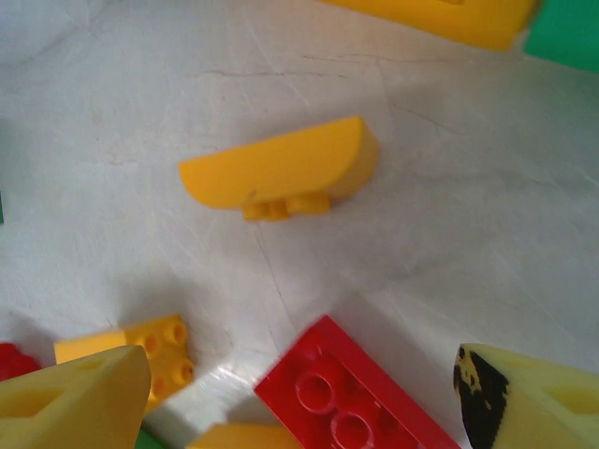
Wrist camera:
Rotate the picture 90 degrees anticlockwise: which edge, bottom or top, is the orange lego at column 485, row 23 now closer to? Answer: Top.
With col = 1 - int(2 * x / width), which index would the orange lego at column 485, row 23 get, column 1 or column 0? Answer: Column 0.
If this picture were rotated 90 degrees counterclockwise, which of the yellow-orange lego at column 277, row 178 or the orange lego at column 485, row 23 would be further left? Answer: The orange lego.
